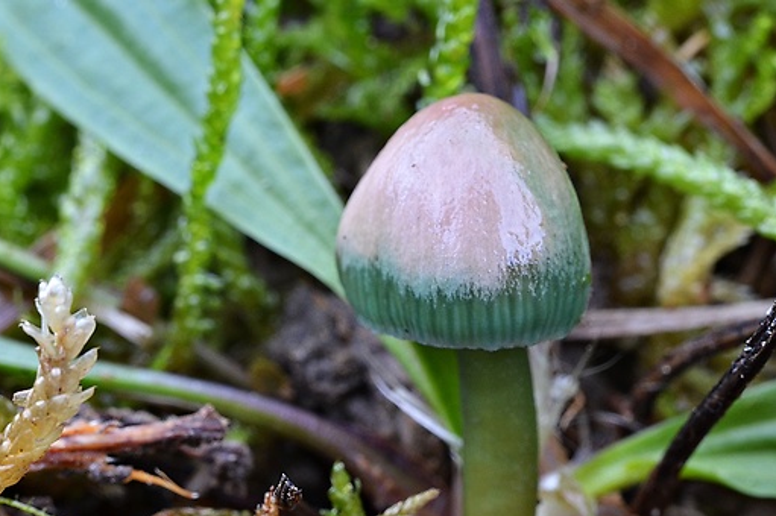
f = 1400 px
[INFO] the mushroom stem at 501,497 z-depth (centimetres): 9
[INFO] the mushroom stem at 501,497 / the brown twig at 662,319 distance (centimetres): 3
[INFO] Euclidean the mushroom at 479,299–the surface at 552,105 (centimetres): 5
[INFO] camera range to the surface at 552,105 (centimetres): 12
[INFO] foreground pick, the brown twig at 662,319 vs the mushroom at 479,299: mushroom
